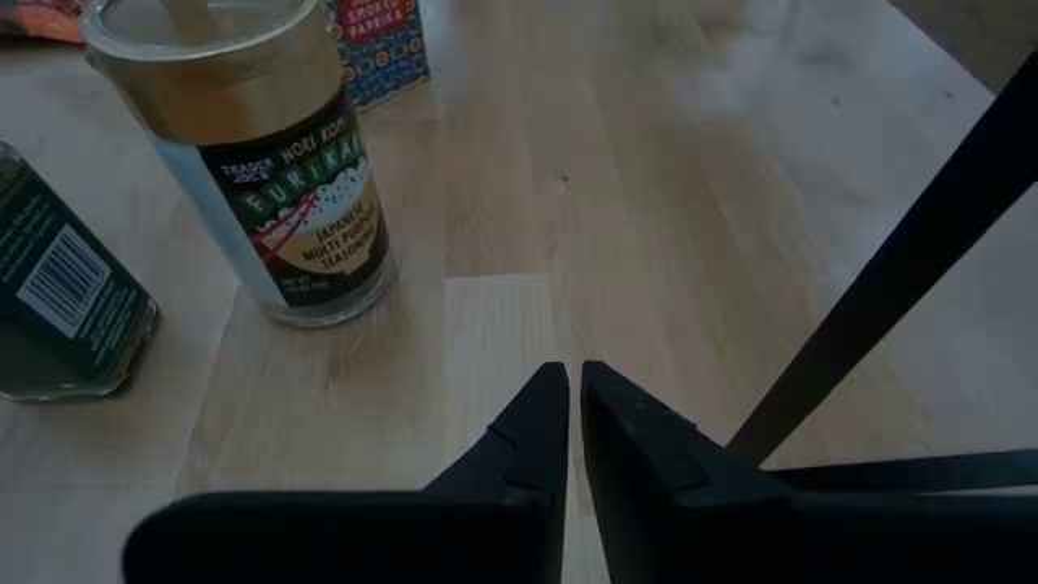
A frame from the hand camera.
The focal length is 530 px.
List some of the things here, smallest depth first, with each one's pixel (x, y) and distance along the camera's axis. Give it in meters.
green glass jar: [75, 325], 0.170 m
smoked paprika tin: [380, 42], 0.289 m

